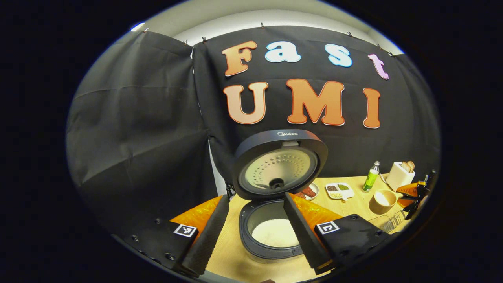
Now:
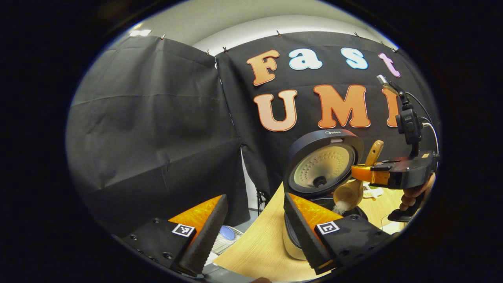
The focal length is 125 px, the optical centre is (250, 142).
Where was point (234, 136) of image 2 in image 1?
[201, 127]
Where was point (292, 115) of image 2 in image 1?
[261, 108]
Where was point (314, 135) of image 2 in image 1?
[265, 135]
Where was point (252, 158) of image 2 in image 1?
[220, 150]
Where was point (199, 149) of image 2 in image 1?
[163, 141]
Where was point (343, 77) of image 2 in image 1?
[321, 73]
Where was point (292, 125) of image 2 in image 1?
[261, 119]
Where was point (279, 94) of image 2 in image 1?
[250, 86]
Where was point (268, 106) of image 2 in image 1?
[237, 98]
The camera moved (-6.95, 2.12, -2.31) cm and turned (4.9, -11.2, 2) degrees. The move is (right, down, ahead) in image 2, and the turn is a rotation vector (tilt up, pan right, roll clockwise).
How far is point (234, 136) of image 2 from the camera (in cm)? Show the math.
Match in image 1: (201, 127)
Lens distortion: small
With the camera's turn undone = (201, 127) rotated by (-4.9, 11.2, -2) degrees = (227, 140)
Parallax in x = 227 - 234 = -7 px, too small to triangulate
Estimated depth ~ 105.0 cm
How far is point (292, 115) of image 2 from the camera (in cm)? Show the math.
Match in image 1: (261, 108)
Lens distortion: too large to triangulate
Estimated depth ~ 80.1 cm
